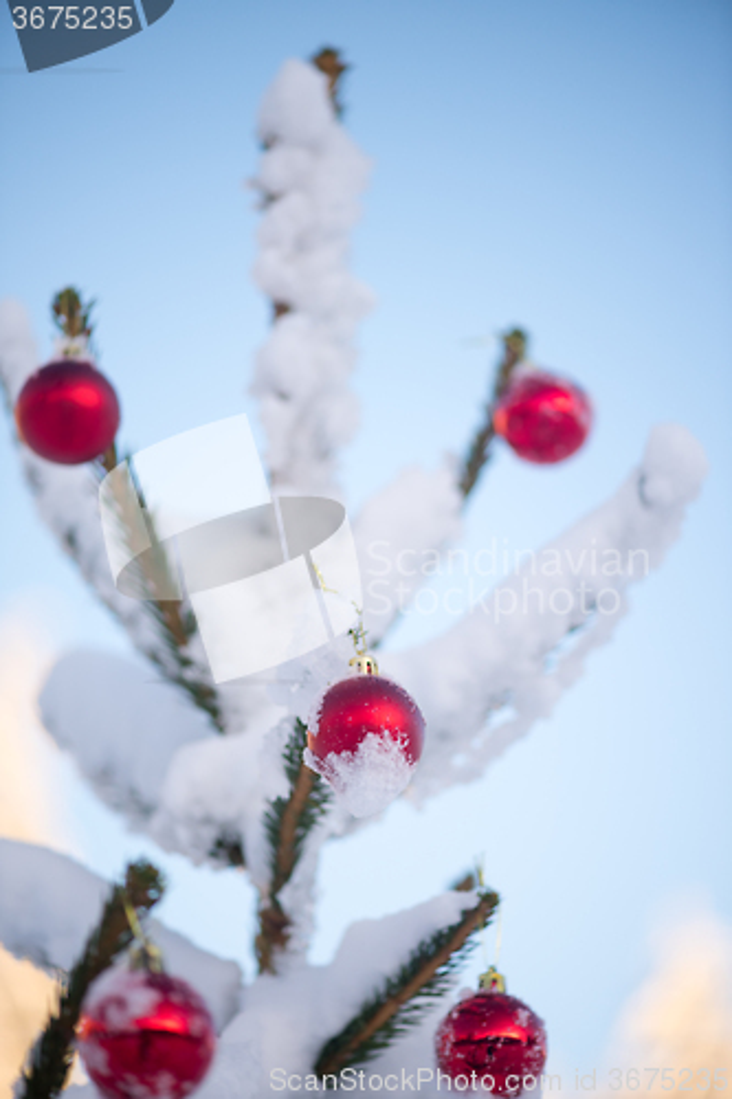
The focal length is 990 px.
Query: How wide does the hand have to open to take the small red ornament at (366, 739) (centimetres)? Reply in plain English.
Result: The small red ornament at (366, 739) is roughly 5.6 centimetres across.
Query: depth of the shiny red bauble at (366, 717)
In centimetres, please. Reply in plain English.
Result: Seen from the camera, the shiny red bauble at (366, 717) lies at a depth of 48.2 centimetres.
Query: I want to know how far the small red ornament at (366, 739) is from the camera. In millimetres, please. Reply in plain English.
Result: The range from the camera to the small red ornament at (366, 739) is 480 millimetres.
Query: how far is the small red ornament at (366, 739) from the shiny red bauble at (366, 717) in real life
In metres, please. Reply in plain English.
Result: A straight line from the shiny red bauble at (366, 717) to the small red ornament at (366, 739) would be 0.011 metres long.
